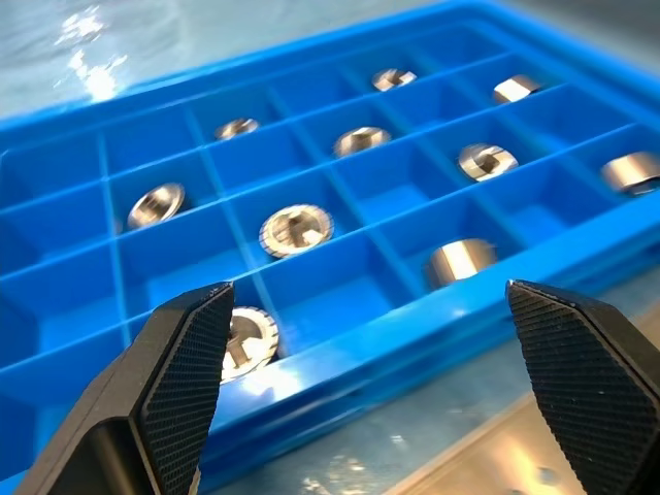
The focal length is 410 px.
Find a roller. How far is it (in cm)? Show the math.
Pixel: (297, 230)
Opposite edges: (262, 243), (328, 214)
Apparent size = sqrt((328 - 262)**2 + (243 - 214)**2) = 72 px
Actual size ~ 3.5 cm
Distance = focal length * actual size / apparent size = 410 * 3.5 / 72 = 19.9 cm
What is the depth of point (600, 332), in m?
0.073
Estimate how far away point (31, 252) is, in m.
0.204
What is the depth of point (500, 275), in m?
0.136
